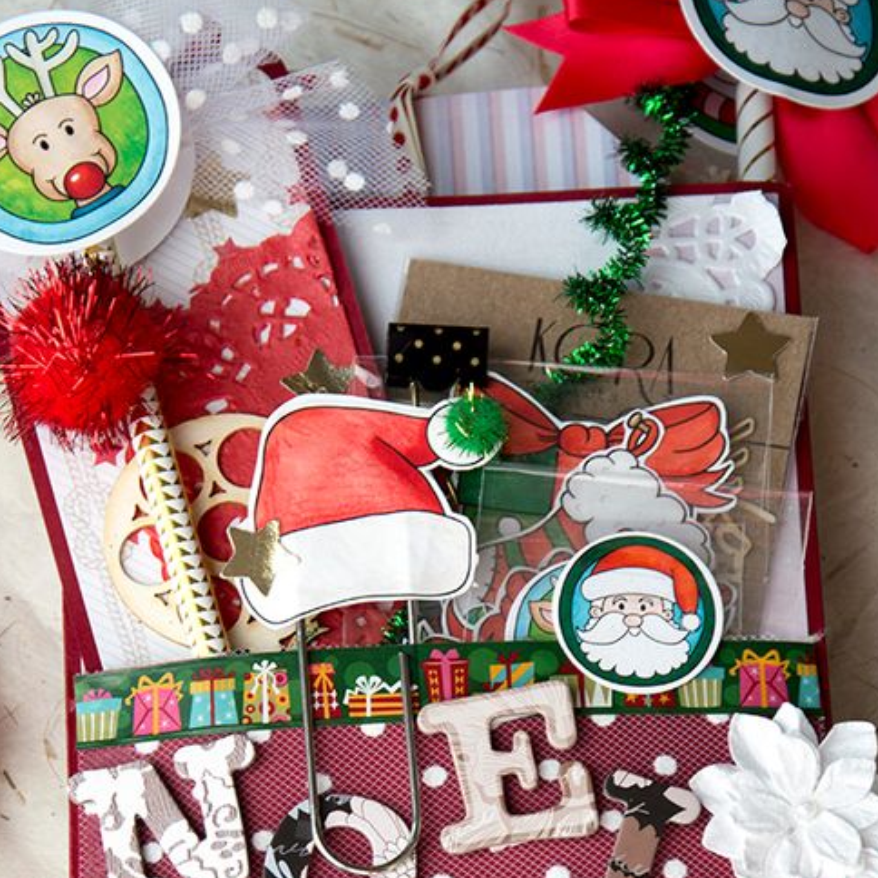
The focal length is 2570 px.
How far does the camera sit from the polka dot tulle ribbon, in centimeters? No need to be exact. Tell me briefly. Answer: It's roughly 46 cm from the lens.
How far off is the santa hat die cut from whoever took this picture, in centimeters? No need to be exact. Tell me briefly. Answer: Roughly 45 cm.
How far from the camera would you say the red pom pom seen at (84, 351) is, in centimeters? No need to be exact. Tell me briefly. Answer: Its depth is about 45 cm.
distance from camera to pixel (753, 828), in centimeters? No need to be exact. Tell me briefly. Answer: The camera is 44 cm from pixel (753, 828).
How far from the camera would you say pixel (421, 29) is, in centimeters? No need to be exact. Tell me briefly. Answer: Close to 51 cm.
